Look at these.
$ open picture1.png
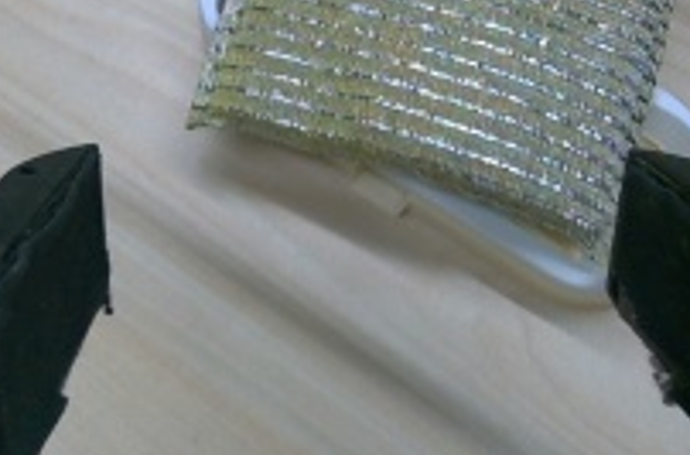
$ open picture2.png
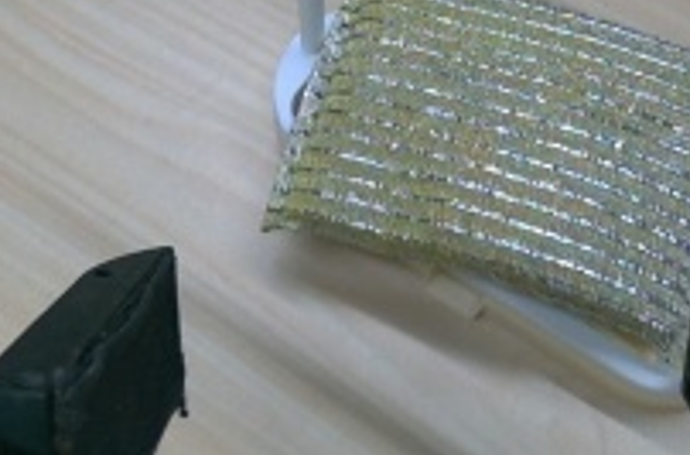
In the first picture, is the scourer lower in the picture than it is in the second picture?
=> No
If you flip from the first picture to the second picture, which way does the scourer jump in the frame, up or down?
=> Down
